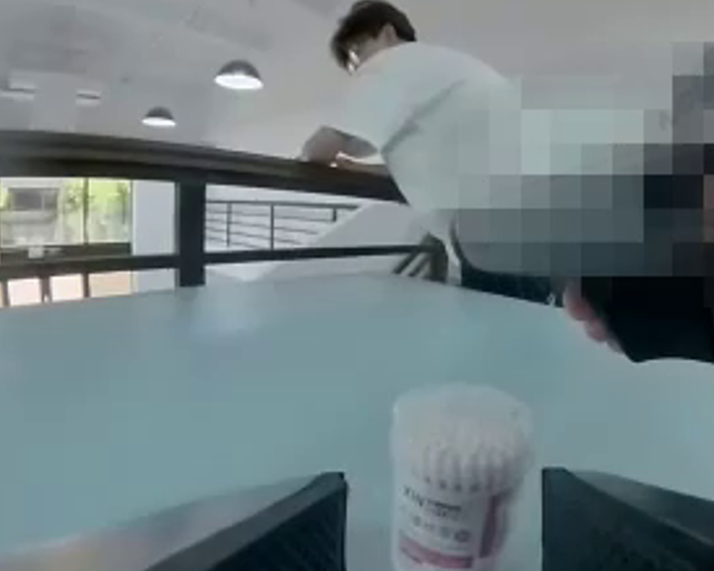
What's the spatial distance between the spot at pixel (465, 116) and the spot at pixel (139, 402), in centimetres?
89.1 cm
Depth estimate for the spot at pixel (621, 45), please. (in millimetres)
2436 mm
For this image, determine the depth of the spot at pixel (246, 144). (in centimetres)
610.8 cm
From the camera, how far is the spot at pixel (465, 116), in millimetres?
895 mm
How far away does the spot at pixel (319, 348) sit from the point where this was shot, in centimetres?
47.8 cm
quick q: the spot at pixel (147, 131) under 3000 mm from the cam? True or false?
false
